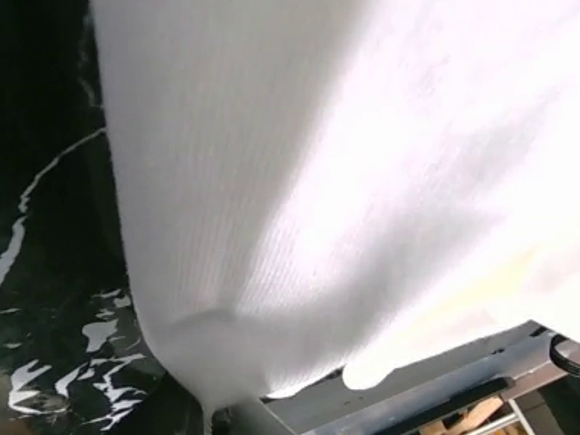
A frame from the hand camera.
- further back: the spot at (87, 394) or the spot at (89, 213): The spot at (87, 394).
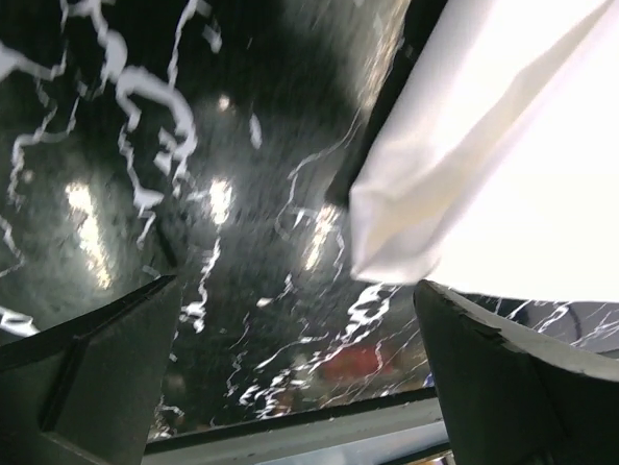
- further back: the spot at (166, 129) or the spot at (594, 338): The spot at (594, 338).
